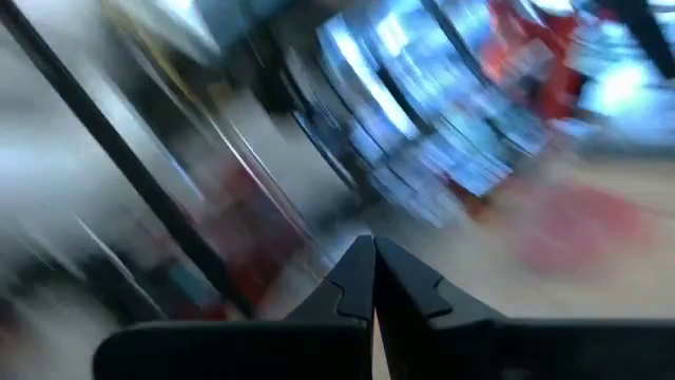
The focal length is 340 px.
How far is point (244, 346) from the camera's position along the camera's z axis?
35 millimetres

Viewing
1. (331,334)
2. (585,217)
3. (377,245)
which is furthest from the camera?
(585,217)

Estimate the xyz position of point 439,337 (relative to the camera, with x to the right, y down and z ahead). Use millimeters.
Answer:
(15, 22, 52)

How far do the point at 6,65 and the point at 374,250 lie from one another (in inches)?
67.30

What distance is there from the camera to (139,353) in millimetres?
35

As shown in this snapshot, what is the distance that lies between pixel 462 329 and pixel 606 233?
1.680ft

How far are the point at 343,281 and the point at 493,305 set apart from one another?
483 millimetres

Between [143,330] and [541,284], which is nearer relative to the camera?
[143,330]

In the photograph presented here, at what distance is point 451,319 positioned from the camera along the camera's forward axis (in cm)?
5.7

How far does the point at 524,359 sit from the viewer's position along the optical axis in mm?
36

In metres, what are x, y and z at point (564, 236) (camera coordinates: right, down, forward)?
(0.326, 0.069, 0.500)

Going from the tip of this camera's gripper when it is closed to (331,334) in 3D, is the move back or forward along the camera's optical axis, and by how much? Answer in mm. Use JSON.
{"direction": "back", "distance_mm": 75}

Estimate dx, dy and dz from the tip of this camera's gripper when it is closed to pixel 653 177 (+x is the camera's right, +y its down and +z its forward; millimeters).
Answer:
(425, -36, 367)

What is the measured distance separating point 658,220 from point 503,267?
20.8 centimetres

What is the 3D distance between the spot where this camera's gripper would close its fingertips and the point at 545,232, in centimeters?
53.8

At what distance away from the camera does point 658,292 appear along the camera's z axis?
1.059 feet

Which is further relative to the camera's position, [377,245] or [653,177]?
[653,177]

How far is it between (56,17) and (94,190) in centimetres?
62.4

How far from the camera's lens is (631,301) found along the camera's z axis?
1.099ft

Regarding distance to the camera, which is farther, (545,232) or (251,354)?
(545,232)

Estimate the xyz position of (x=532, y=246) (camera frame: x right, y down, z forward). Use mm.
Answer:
(301, 90, 542)

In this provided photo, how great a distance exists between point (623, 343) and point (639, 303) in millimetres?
400

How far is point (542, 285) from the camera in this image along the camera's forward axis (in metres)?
0.449

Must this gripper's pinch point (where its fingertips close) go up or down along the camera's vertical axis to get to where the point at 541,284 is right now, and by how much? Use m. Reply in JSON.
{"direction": "down", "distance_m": 0.106}

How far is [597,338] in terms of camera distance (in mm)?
35

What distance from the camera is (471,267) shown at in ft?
2.036

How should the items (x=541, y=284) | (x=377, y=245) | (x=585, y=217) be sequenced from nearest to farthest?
(x=377, y=245) → (x=541, y=284) → (x=585, y=217)
